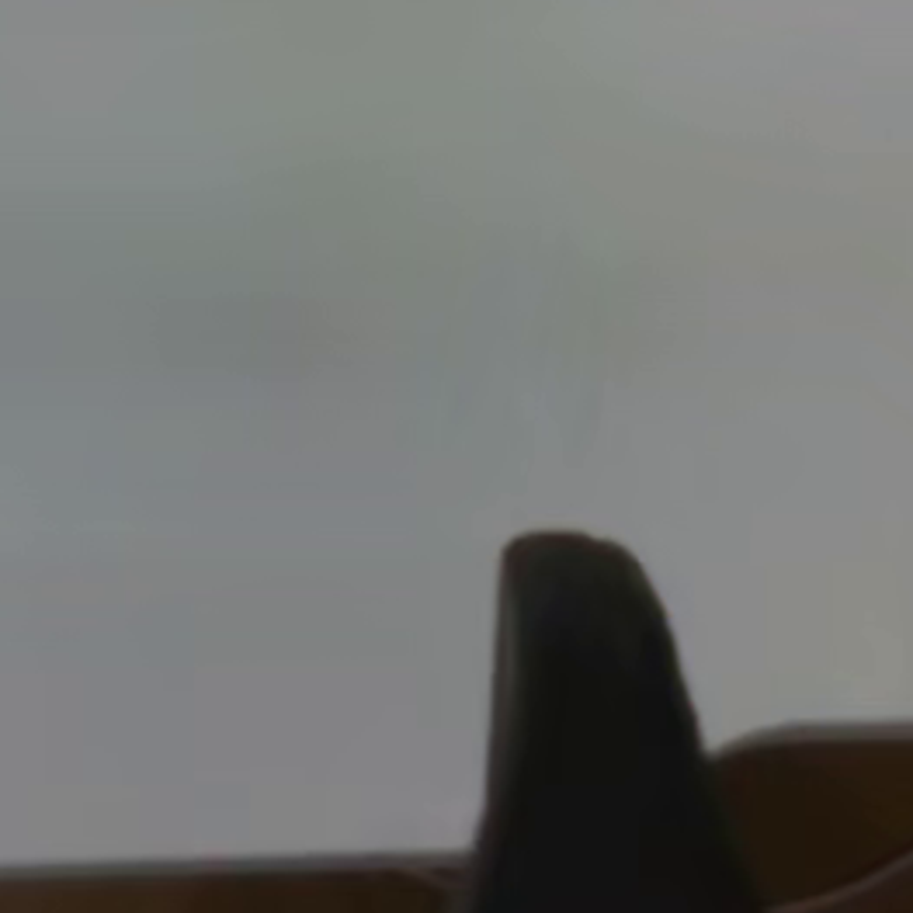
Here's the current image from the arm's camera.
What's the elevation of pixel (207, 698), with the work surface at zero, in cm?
0.0 centimeters

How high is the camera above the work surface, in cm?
46.5 centimeters

